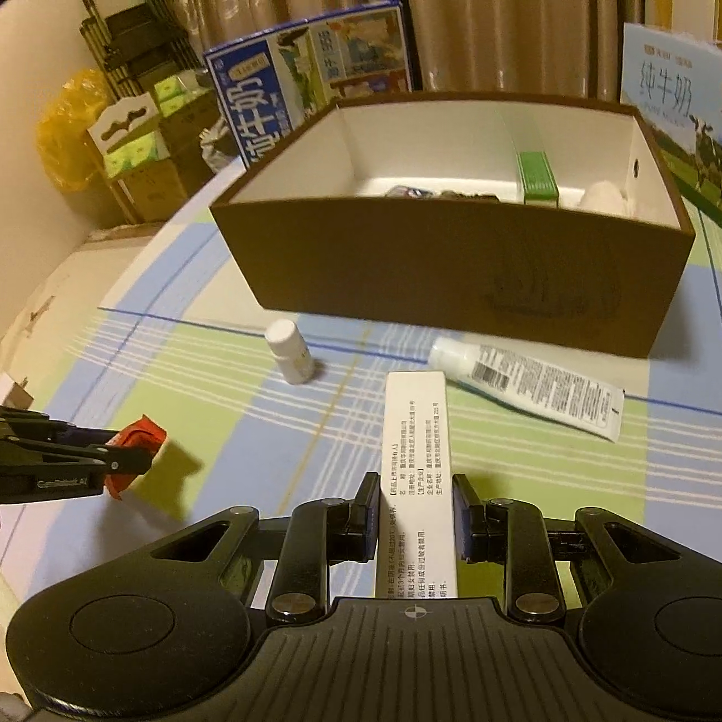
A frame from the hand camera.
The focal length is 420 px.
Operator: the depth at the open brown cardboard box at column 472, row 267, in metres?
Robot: About 0.263 m.
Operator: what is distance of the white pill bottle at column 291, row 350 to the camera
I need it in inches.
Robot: About 11.6 in.
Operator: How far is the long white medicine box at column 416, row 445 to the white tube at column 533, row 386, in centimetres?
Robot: About 16.0 cm.
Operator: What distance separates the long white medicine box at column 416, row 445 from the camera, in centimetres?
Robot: About 14.0 cm.
